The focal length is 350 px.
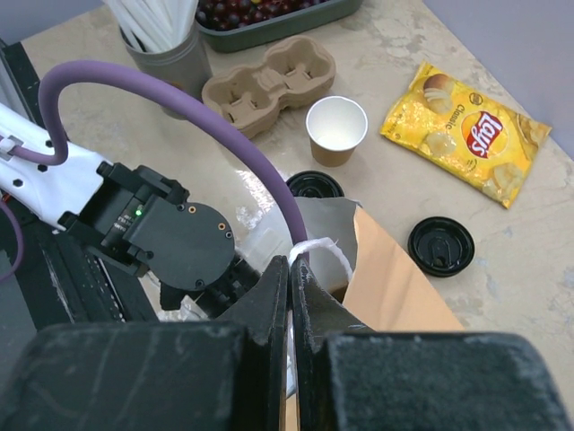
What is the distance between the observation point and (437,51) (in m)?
0.650

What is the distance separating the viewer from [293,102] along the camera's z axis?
1.835ft

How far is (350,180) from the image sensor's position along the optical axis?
0.574 m

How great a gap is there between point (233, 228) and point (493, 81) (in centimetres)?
53.3

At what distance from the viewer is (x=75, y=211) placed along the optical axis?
25.6 centimetres

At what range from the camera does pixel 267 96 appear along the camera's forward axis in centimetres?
54.4

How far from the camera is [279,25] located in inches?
23.83

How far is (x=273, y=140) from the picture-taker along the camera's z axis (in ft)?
1.949

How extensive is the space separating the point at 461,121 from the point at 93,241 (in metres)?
0.559

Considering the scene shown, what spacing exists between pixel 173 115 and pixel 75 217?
390 millimetres

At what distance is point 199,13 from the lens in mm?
613

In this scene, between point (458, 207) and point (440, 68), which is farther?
point (440, 68)

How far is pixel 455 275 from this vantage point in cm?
52.9

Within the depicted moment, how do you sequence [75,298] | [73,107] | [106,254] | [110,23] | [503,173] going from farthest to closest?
[110,23], [73,107], [503,173], [75,298], [106,254]

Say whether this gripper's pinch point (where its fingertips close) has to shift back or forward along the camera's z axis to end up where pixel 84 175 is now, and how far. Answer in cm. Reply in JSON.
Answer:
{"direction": "forward", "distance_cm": 10.8}

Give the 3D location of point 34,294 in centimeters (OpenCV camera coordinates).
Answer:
(-38.0, 10.8, 51.0)

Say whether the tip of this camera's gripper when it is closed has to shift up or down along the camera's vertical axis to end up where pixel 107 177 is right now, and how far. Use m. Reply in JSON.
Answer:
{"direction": "up", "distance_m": 0.050}

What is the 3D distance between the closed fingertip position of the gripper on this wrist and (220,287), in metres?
0.149

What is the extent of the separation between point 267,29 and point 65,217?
494 mm

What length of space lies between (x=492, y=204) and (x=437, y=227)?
11.4 centimetres

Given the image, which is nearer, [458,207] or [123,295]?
[123,295]

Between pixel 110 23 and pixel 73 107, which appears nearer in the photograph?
pixel 73 107

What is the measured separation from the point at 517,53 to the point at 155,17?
568 mm

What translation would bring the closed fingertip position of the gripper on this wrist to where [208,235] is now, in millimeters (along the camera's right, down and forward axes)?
(-54, -8, 78)

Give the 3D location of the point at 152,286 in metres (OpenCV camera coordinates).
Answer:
(-0.211, 0.098, 0.522)

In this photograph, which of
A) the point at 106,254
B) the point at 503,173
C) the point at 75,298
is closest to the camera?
the point at 106,254

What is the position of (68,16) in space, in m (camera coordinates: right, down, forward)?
(-0.438, -0.397, 0.678)
